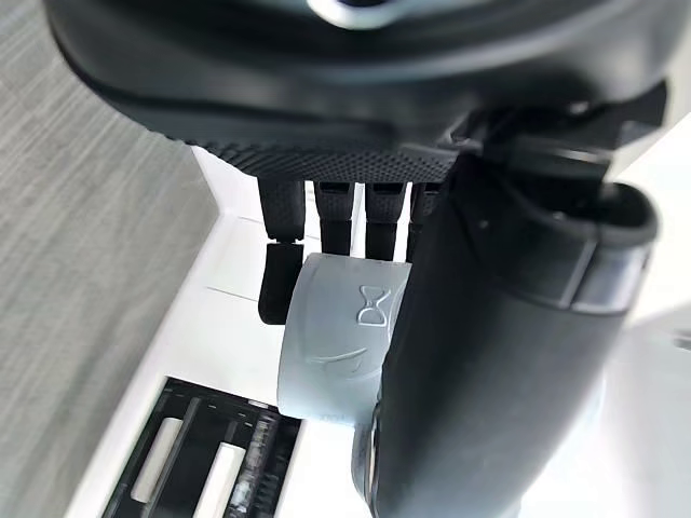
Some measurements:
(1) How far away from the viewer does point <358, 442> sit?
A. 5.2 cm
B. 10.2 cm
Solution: B.
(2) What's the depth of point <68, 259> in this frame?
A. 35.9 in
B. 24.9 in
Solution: A.
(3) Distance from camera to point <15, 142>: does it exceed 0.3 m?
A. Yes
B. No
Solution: A.
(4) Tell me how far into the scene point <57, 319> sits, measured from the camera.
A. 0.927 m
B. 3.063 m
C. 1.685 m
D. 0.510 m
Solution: A.
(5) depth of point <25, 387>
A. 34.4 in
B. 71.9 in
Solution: A.
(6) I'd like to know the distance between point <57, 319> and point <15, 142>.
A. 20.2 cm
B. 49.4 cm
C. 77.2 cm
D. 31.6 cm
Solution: B.
